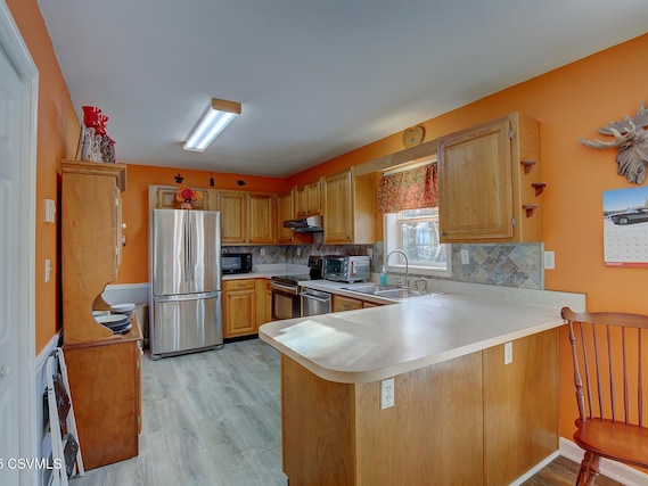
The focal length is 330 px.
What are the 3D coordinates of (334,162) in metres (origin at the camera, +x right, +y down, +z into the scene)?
(0.14, -1.08, 4.45)

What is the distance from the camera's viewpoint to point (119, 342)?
2150 mm

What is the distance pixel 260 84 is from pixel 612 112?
2199 millimetres

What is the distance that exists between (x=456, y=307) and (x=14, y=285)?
236cm

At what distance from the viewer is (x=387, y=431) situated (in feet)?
4.49

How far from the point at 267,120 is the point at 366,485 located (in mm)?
2788

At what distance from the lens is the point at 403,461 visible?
4.63 ft

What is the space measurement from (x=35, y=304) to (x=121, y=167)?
988 millimetres

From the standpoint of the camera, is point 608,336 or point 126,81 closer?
point 608,336

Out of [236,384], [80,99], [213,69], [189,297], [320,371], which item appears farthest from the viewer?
[189,297]

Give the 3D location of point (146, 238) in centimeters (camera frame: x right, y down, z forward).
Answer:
(-250, -7, 472)

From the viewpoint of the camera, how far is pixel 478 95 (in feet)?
8.37

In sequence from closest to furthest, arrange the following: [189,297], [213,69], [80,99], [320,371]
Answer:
1. [320,371]
2. [213,69]
3. [80,99]
4. [189,297]

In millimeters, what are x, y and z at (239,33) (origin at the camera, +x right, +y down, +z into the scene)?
(-449, -1117, 1782)

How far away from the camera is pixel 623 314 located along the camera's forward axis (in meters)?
1.72

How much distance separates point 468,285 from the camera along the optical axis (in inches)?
107

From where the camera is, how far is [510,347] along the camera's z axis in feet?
5.98

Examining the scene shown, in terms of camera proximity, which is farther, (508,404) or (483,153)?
(483,153)

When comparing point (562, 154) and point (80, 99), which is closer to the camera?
point (562, 154)

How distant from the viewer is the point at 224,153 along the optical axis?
13.5 feet

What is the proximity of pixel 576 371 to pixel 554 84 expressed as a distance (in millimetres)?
1782

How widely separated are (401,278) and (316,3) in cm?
249

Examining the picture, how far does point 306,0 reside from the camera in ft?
5.08
